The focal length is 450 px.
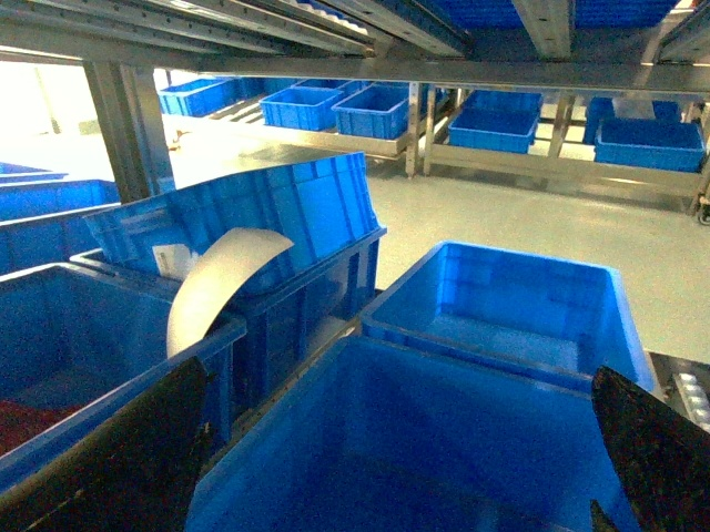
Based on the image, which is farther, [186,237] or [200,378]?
[186,237]

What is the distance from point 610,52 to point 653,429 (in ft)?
2.237

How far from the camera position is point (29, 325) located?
0.608 meters

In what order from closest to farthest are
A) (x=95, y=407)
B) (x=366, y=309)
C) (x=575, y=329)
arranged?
(x=95, y=407) < (x=366, y=309) < (x=575, y=329)

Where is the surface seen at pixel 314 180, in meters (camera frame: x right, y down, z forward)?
(-0.077, -0.155, 0.713)

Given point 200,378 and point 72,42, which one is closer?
point 200,378

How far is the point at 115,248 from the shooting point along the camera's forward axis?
0.666 meters

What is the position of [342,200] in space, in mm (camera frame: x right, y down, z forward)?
(-36, -136, 788)

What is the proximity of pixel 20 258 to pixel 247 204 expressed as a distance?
0.548 metres

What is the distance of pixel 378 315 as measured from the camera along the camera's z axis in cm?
58.0

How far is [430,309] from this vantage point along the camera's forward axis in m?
0.855

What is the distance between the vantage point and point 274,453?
0.365m

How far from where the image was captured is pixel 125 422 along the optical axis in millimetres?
75

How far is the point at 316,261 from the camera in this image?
0.700m

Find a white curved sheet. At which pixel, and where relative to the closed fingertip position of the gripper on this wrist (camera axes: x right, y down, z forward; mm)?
(223, 283), offset (-162, -16, 392)

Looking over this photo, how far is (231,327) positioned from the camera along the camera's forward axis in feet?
1.648

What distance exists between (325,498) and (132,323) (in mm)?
346

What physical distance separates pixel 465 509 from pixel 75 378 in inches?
22.46
